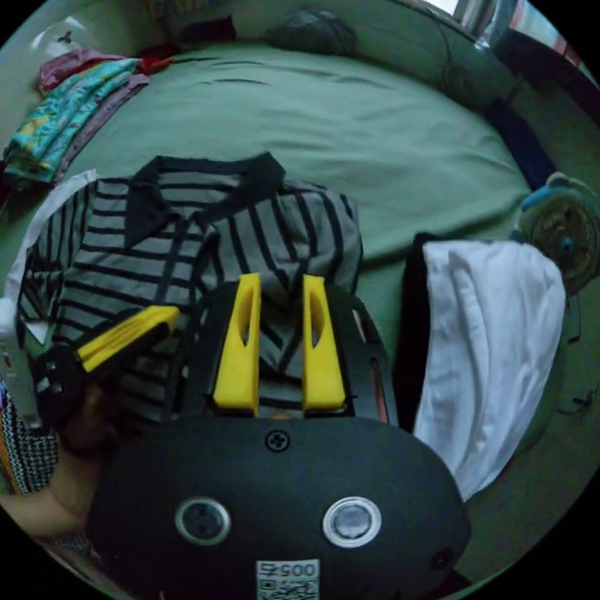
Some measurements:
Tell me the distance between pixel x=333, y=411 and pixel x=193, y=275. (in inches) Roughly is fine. Around 10in.
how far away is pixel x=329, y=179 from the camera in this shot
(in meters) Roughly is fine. It's 0.31m away.
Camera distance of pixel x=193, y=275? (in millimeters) Depth: 246mm.
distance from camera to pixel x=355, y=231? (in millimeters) Around 258mm.
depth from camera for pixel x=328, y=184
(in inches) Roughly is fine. Approximately 12in.
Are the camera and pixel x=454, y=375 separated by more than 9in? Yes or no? No.
